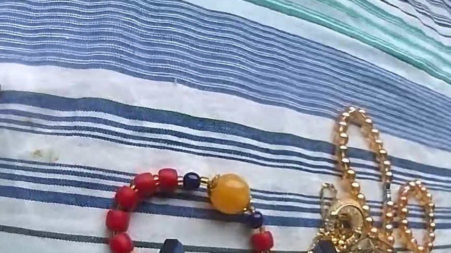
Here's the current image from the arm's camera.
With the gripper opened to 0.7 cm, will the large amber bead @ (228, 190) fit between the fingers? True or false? False.
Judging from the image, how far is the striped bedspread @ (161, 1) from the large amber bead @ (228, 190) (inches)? Best guess: 4.3 in.
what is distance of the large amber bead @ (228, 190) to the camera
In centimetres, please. Depth: 13.5 cm.
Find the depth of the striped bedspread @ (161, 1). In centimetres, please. I'd estimate 15.4 cm.
